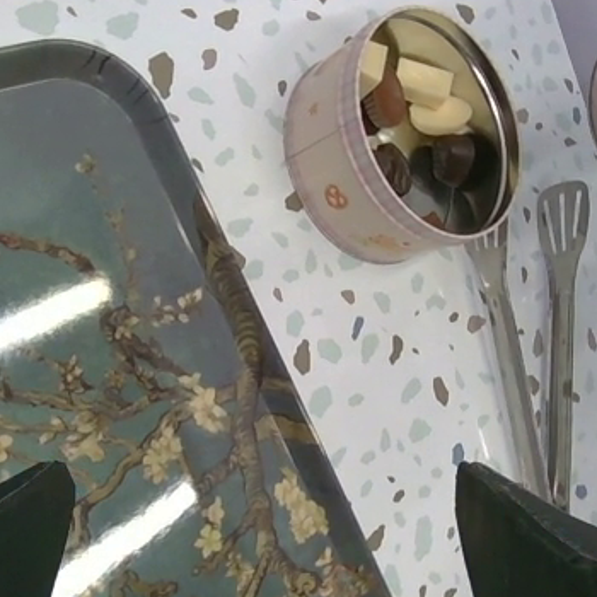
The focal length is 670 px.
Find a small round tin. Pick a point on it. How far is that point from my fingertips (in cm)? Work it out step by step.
Where the fingertips would meet: pixel (260, 475), depth ≈ 14.8 cm
Small round tin: pixel (338, 179), depth ≈ 36.2 cm
Ahead = object depth − fingertip depth = 36.2 − 14.8 = 21.4 cm
Right of the fingertips ≈ 3.0 cm
Down from the fingertips ≈ -12.5 cm
Straight-line distance = √(ahead² + right² + down²) = √(21.4² + 3.0² + (-12.5)²) = 25.0 cm
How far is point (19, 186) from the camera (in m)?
0.295
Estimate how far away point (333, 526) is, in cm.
37.6
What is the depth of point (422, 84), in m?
0.419
